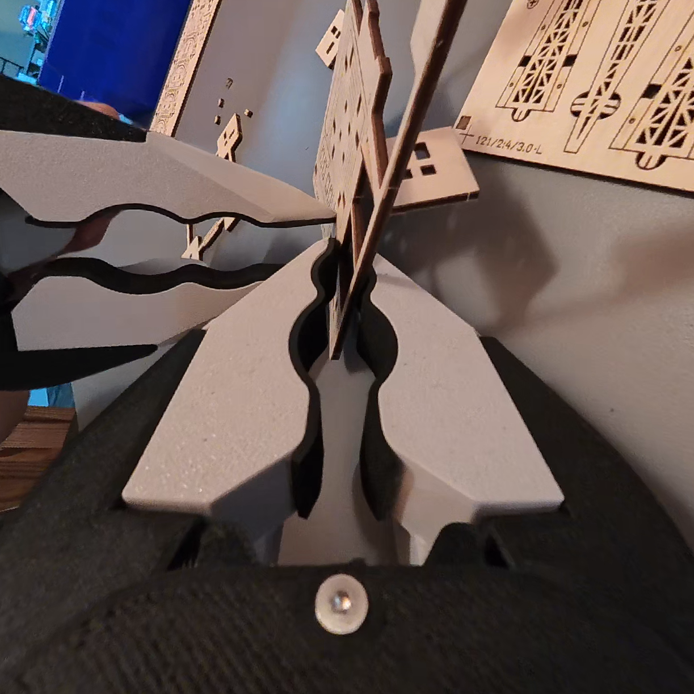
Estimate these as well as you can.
From the viewpoint of this photo, pixel (259, 190) is 14 cm away.
Between the thin wooden parts sheet located at (363, 118) and the table located at (683, 320), the object deeper in the scene is the thin wooden parts sheet.
From the table located at (683, 320) to the thin wooden parts sheet located at (363, 118) it is 8 cm.
Pixel (478, 202) and pixel (161, 468) sit about 11 cm from each other.
Along the camera's viewing axis, pixel (626, 258) is 10 cm out.
The distance from the camera to pixel (159, 18) is 43 cm.
